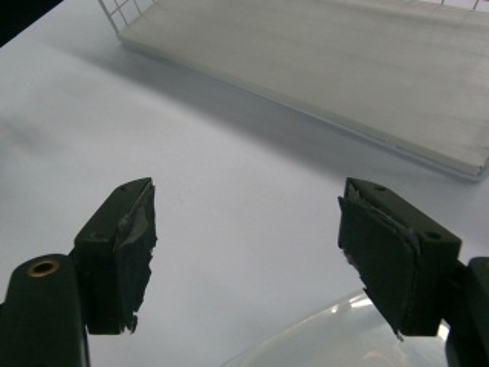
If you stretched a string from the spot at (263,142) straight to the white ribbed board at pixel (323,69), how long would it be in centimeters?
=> Approx. 8.4 centimeters.
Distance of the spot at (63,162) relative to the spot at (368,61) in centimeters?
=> Approx. 29.6 centimeters.
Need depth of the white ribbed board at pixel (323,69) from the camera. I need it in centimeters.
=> Approx. 29.4 centimeters.
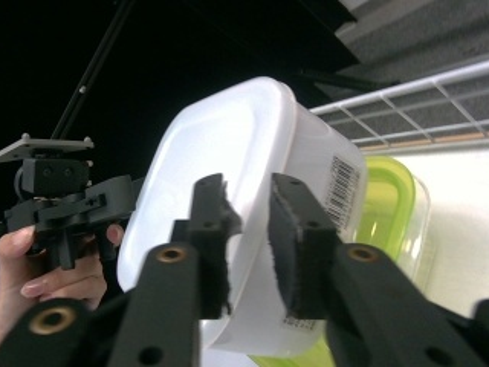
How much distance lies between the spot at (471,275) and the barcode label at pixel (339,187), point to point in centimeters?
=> Approx. 7.1 centimeters.
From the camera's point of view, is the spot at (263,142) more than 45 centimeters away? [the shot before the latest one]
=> No.
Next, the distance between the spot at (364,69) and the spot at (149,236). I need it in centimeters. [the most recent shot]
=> Approx. 149.8 centimeters.
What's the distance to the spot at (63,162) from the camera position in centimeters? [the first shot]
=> Approx. 31.4 centimeters.
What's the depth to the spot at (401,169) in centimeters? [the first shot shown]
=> Approx. 24.7 centimeters.
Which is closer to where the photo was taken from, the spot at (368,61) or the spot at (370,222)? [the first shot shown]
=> The spot at (370,222).
